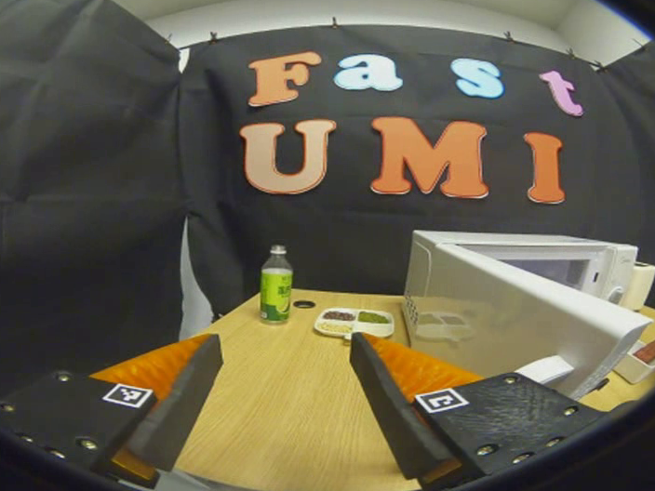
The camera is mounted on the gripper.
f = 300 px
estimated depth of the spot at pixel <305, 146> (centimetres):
93.2
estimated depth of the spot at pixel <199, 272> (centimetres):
109.8
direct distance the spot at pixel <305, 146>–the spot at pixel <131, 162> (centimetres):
58.4
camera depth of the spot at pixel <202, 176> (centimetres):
103.5
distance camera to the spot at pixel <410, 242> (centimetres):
94.5
